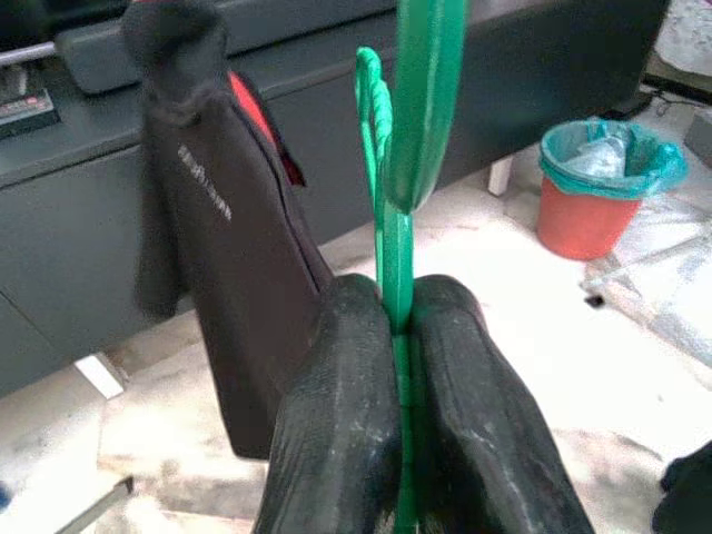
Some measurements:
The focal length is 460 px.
Tell me the distance from the camera to the spot at pixel 70,117. Measure in m. Roughly is fine.

Around 0.62 m.

Please compute the straight-line distance between the spot at pixel 480,164 and the spot at pixel 437,346. Measure in m. Roughly is fine.

Around 1.00 m.

What's the z-distance of the spot at pixel 642,397 from the camera, in m? Roughly is fine.

Around 0.84 m.

is the spot at pixel 58,310 behind the spot at pixel 582,474 depth-wise

No.

How far does the spot at pixel 25,326 lie from the point of view of this shot, in m? Roughly is fine.

Around 0.64 m.

what is distance between the spot at pixel 58,310 and the spot at pixel 25,326
Measure in m. Roughly is fine.

Around 0.05 m.

Which sits closer to the camera, the spot at pixel 437,346 or the spot at pixel 480,164, in this frame?

The spot at pixel 437,346.

